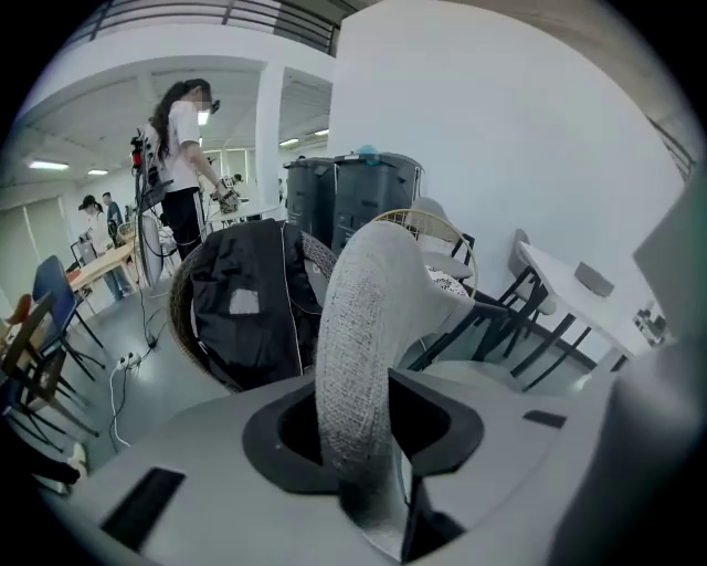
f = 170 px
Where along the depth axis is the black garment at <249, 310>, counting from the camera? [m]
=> I'd say 0.454 m.
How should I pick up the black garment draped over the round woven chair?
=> Grasp a loose fold of the fabric and lift it slowly so it doesn't snag on the chair.
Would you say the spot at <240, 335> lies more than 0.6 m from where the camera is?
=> Nope.
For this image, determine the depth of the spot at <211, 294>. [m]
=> It's roughly 0.390 m from the lens.
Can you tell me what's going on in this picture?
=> A fisheye view shows a gripper with a grey knitted-looking item in front of it, in a white-walled room with chairs, tables, dark bins and a few people in the background.
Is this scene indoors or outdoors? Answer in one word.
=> Indoors
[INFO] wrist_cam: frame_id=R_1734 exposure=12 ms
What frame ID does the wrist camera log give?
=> The logged frame ID is R_1734.
